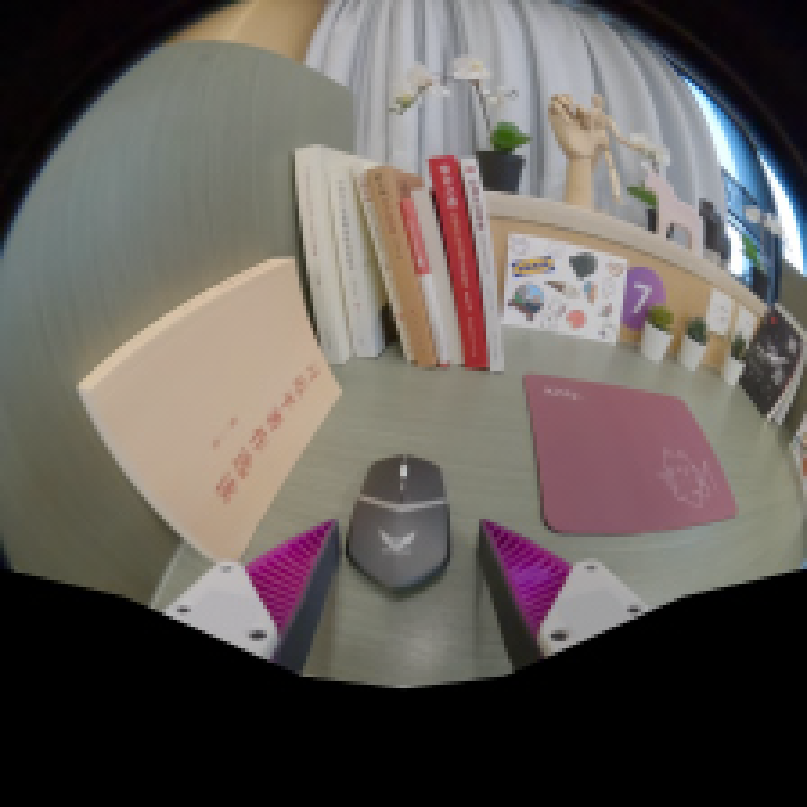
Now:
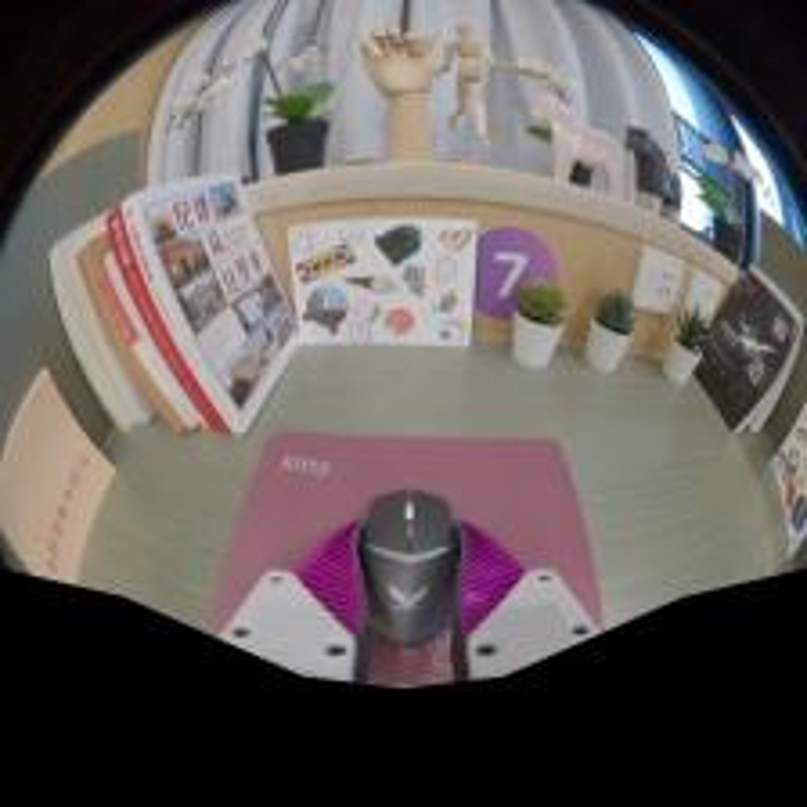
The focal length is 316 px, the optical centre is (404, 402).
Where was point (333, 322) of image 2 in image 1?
[531, 311]
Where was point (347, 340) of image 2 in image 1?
[538, 326]
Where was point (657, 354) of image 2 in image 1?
[716, 366]
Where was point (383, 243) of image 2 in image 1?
[574, 262]
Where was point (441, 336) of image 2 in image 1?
[600, 334]
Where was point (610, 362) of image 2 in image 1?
[693, 364]
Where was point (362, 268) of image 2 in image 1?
[558, 276]
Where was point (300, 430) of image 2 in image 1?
[543, 374]
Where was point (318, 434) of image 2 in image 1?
[558, 377]
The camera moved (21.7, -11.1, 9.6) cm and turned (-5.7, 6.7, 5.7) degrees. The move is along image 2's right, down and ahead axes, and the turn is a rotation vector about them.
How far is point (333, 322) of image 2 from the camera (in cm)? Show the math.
In image 1: (531, 311)
Lens distortion: too large to triangulate
Estimated depth ≈ 36.8 cm
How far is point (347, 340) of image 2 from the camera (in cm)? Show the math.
In image 1: (538, 326)
Lens distortion: too large to triangulate
Estimated depth ≈ 38.0 cm
